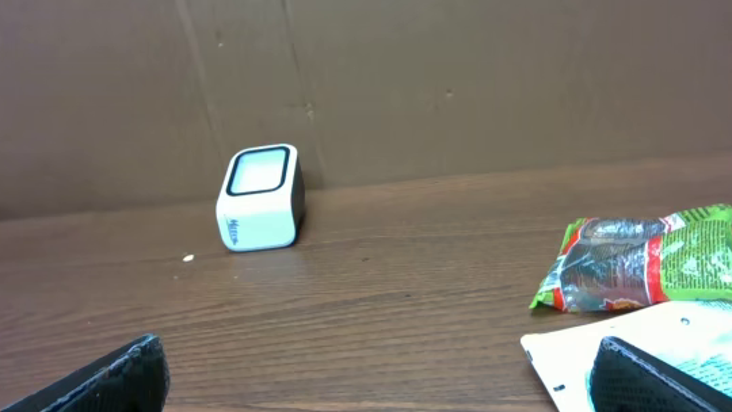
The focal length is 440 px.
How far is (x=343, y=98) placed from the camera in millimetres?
602

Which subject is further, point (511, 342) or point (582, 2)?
point (582, 2)

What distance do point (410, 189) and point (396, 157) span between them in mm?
53

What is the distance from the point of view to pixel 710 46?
508 millimetres

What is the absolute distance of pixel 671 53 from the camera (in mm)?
518

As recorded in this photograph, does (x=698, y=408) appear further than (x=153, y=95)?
No

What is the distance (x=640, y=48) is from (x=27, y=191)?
0.95 metres

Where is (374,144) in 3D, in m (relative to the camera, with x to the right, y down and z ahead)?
(0.013, -0.088, 0.626)

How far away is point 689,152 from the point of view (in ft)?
1.86

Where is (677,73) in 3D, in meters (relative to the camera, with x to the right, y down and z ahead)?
(0.386, -0.164, 0.527)

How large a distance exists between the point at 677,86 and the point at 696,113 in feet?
0.15

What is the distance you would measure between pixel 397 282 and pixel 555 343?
6.52 inches

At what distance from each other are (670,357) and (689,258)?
76mm

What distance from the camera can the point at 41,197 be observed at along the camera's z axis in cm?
75.0

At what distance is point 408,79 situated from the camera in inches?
22.76

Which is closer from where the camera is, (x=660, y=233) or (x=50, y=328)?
(x=660, y=233)

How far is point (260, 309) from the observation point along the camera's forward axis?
422mm

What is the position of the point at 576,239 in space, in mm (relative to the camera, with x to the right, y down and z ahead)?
(182, 29, 375)

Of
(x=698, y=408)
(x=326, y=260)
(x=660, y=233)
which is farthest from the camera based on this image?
(x=326, y=260)

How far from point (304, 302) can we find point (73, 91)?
513 millimetres

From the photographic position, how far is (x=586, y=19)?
0.52 meters

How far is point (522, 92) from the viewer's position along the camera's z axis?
1.853 ft

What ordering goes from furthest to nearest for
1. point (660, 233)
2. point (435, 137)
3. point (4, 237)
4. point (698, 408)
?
1. point (4, 237)
2. point (435, 137)
3. point (660, 233)
4. point (698, 408)
